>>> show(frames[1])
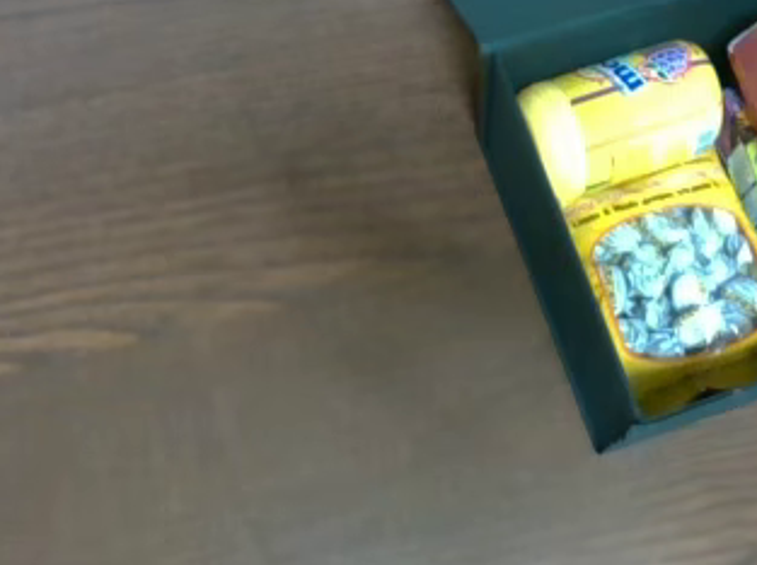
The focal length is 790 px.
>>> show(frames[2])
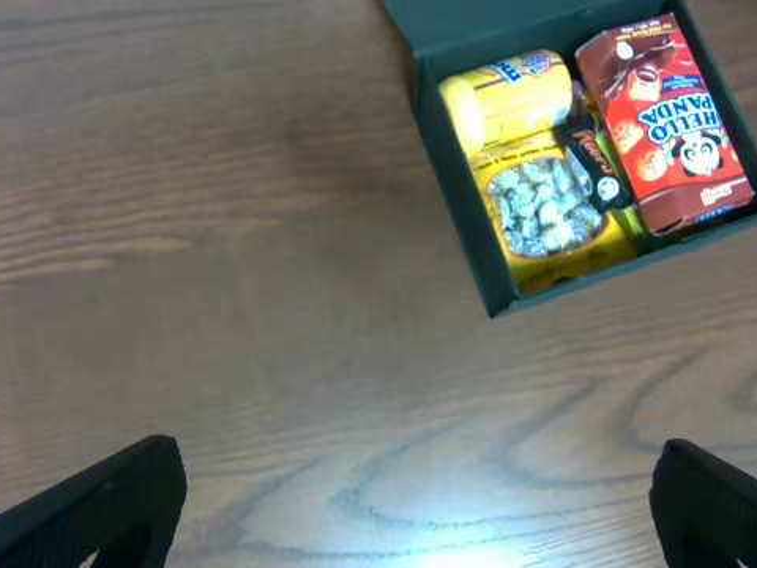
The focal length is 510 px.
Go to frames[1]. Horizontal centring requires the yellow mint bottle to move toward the left.
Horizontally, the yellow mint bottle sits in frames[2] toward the right.
